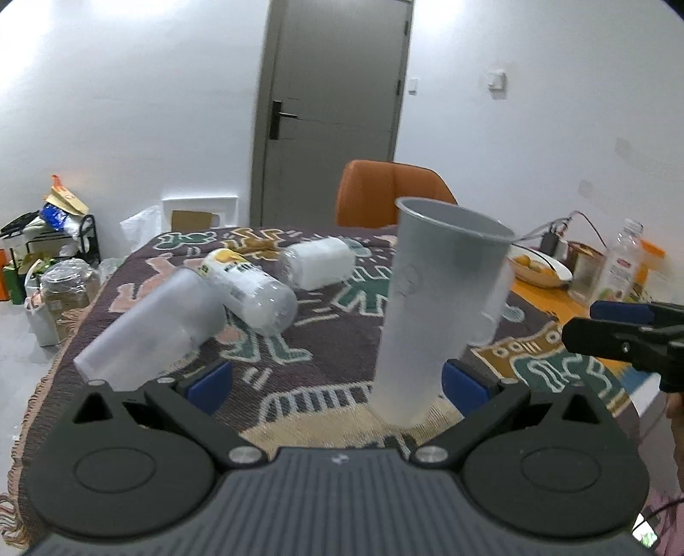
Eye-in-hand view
**How far does the camera sit from point <472, 40>? [feet]**
3.5 ft

**How much more depth does point <139, 104> have than point <495, 520>? [feet]**
4.0 ft

**Could you figure out which of point <256, 126> and point <311, 284> is farther away?**
point <256, 126>

**How far apart, point to point, are point <495, 520> and point <139, 104>? [feet]**
6.4 ft

